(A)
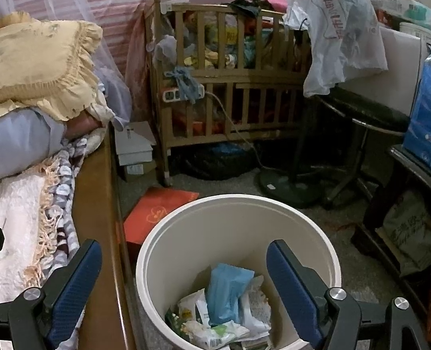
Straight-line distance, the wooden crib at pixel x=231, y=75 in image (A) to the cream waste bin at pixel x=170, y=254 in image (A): 33.9 in.
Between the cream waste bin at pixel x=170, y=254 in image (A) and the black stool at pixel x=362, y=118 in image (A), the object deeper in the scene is the black stool.
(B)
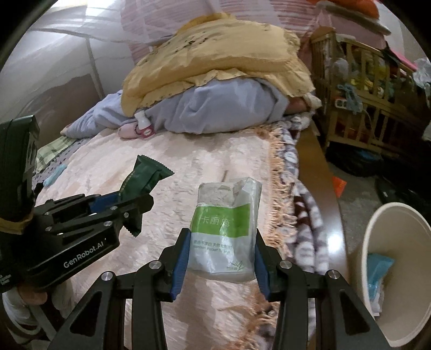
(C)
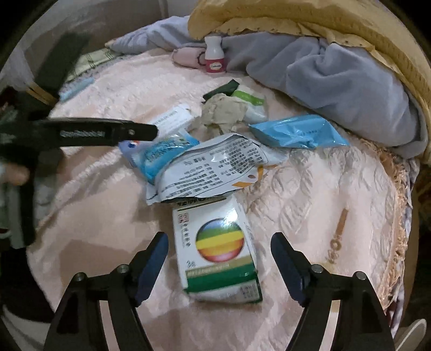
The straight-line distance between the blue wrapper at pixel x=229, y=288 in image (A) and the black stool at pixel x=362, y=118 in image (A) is 31.1 in.
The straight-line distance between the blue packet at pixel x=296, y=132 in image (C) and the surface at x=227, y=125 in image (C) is 3.2 in.
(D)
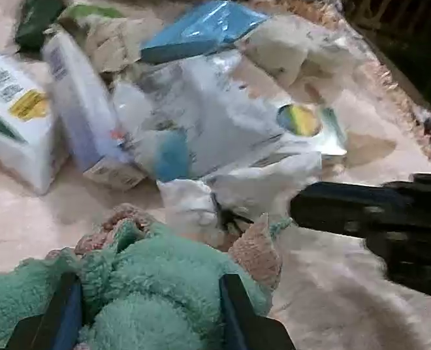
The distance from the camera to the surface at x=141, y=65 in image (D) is 12.0 in.
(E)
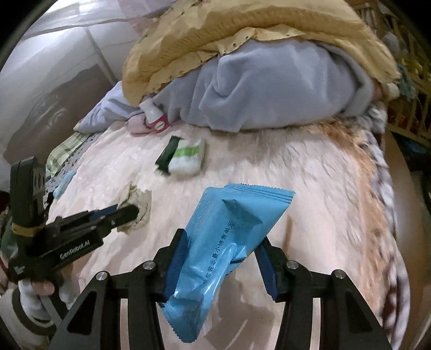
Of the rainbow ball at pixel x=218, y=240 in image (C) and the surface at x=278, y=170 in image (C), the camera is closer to the rainbow ball at pixel x=218, y=240 in image (C).
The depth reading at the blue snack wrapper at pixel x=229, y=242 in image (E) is 4.0 in.
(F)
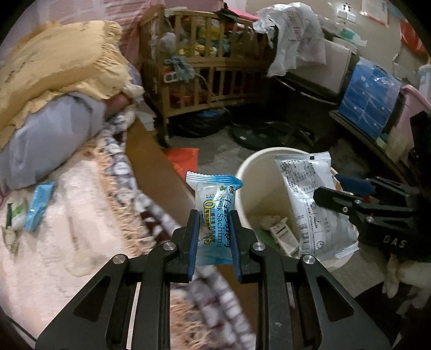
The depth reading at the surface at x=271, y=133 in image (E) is 9.2 in.
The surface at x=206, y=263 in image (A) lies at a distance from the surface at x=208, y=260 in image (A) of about 0.3 in.
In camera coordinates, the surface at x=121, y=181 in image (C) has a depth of 7.1 in.
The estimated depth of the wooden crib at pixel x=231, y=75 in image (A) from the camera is 39.5 in.
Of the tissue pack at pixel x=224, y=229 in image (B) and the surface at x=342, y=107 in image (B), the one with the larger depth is the surface at x=342, y=107 in image (B).
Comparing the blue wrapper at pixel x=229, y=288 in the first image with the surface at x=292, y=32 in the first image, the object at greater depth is the surface at x=292, y=32 in the first image.
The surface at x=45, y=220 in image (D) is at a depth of 8.4 in.
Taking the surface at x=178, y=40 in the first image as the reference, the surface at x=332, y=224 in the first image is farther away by 5.9 in.
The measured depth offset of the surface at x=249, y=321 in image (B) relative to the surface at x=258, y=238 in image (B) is 0.9 in.
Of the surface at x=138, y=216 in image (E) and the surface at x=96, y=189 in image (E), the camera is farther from the surface at x=96, y=189 in image (E).
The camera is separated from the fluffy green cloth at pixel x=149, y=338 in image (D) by 3.8 in.
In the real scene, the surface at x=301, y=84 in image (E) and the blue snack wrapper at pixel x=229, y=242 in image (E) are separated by 7.4 in, point to point.
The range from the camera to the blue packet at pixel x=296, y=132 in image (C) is 6.4 in.
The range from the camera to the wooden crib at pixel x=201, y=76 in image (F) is 32.9 in.
